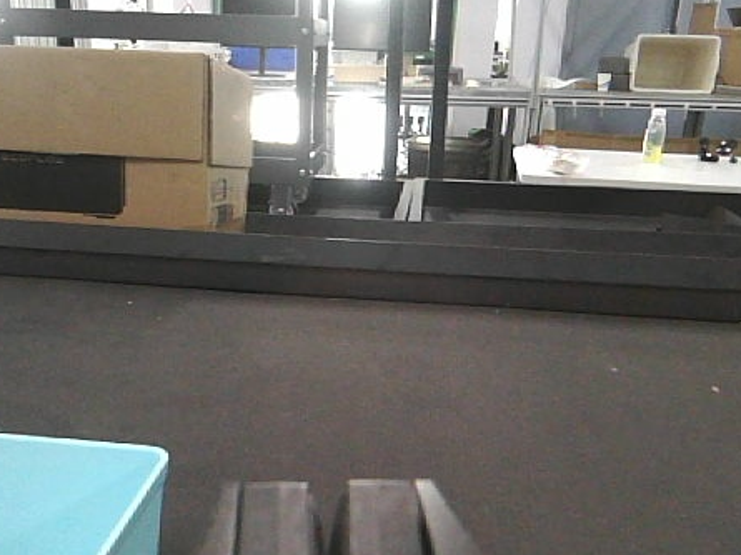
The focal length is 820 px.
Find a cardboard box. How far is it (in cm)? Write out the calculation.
Pixel: (54, 134)
Edge pixels: (47, 221), (53, 49)
Apparent size = √((53 − 47)² + (221 − 49)²) = 172 px
Actual size ≈ 21.8 cm
Distance from the camera = focal length × actual size / apparent size = 820 × 21.8 / 172 = 103.9 cm
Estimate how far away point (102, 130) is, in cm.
105.3
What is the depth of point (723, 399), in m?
0.778
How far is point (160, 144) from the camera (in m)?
1.050
